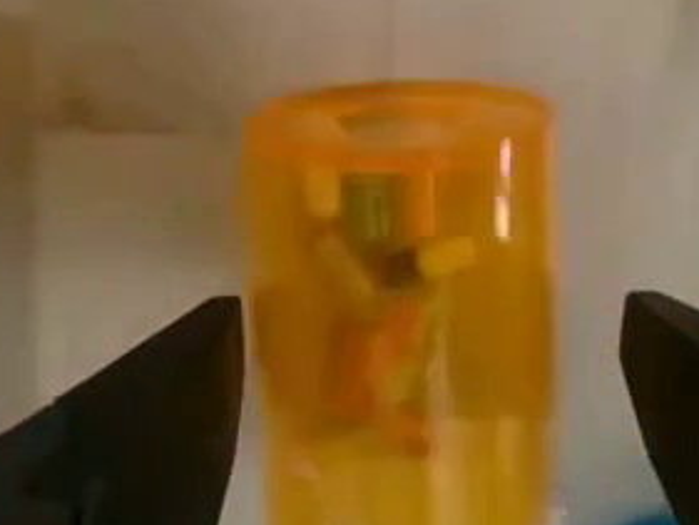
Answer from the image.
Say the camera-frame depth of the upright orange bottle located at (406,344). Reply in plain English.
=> 10.6 centimeters, roughly.
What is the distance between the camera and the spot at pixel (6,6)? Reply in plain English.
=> 10.2 centimeters, roughly.
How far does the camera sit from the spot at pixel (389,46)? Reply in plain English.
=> About 11.7 centimeters.
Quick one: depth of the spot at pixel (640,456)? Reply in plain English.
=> Depth: 16.7 centimeters.
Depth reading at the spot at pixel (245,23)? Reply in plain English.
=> Estimated at 11.1 centimeters.
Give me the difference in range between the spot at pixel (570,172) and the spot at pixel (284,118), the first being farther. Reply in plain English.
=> Close to 2.4 centimeters.
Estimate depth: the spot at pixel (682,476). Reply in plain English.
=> The camera is 9.0 centimeters from the spot at pixel (682,476).
